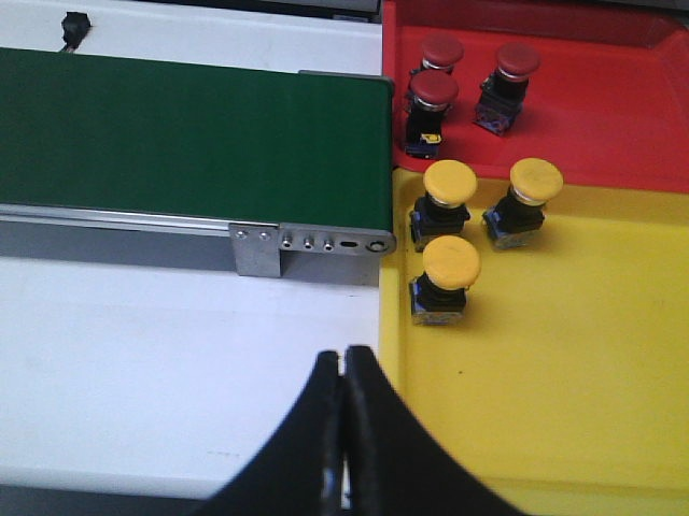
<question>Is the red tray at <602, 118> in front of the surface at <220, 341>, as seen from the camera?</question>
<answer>no</answer>
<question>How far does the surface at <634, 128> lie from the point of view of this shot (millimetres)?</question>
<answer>519 mm from the camera.</answer>
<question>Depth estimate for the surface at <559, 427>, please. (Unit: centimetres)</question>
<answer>Maybe 35.7 cm.</answer>
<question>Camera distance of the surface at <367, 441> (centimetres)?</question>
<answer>I'd estimate 7.8 cm.</answer>
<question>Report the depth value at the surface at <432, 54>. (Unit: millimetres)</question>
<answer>That's 445 mm.</answer>
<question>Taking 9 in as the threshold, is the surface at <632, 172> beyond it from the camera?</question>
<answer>yes</answer>
